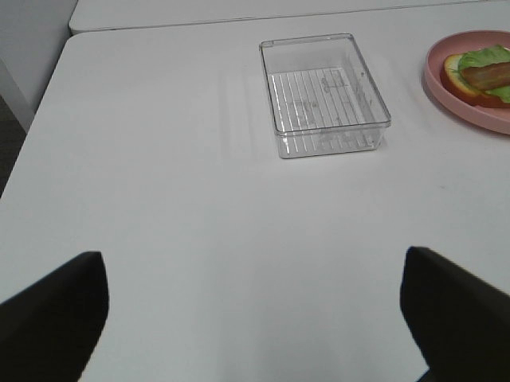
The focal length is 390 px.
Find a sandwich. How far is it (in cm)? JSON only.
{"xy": [475, 76], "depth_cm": 51.2}
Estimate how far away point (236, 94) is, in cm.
56.3
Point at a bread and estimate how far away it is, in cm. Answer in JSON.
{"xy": [452, 79], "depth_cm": 52.7}
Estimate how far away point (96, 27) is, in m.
0.693
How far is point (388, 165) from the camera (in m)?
0.469
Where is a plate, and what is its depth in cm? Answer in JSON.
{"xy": [495, 119], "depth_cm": 47.5}
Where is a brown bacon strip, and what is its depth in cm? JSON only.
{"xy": [492, 76], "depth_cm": 50.4}
